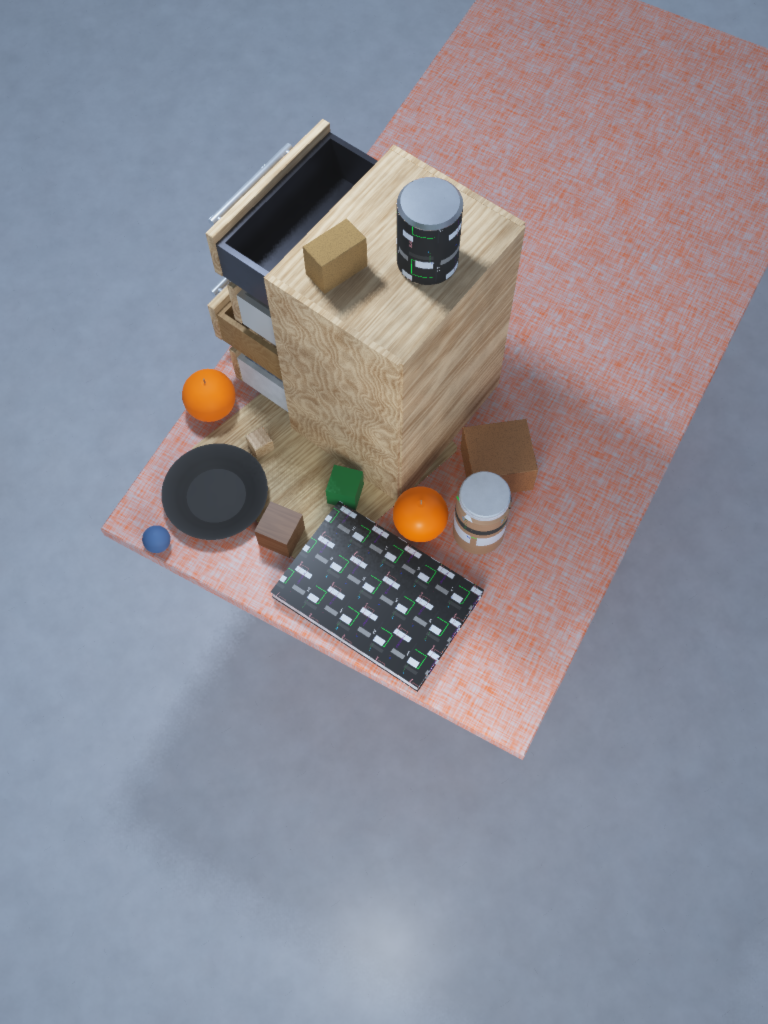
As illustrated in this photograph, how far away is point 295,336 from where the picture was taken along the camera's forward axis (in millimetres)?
1373

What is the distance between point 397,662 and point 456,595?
4.97 inches

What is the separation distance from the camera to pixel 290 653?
2.19 metres

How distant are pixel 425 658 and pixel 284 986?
0.83m

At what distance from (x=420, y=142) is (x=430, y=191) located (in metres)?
0.71

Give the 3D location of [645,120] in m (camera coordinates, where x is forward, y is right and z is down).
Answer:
(1.884, 0.452, -0.677)

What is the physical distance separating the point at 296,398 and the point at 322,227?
283 millimetres

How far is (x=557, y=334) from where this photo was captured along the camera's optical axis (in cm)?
171.0

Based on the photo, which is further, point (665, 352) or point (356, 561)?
point (665, 352)

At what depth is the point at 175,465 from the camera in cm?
160.0

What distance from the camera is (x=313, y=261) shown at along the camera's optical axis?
1.25 m

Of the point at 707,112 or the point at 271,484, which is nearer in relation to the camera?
the point at 271,484

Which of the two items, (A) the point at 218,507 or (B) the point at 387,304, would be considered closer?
(B) the point at 387,304

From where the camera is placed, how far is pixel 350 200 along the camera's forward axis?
4.415ft

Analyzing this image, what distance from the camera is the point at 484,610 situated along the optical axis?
1527 mm

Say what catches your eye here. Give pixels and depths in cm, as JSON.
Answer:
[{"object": "cube", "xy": [280, 529], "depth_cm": 152.3}, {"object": "can", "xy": [428, 230], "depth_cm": 119.6}]

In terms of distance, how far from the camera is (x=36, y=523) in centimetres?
231.3

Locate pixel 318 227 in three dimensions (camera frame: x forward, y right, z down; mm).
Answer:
(1329, -80, -347)
